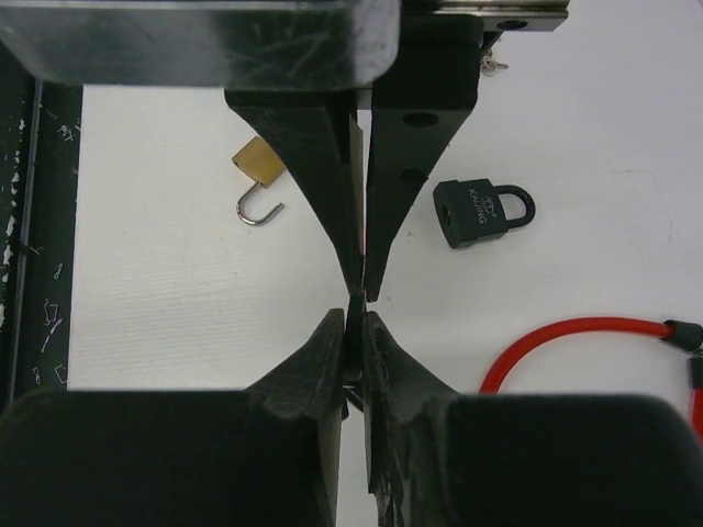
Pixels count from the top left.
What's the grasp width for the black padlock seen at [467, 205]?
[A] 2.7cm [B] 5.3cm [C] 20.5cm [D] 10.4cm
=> B
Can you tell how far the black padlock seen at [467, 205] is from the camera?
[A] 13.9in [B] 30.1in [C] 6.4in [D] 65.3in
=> A
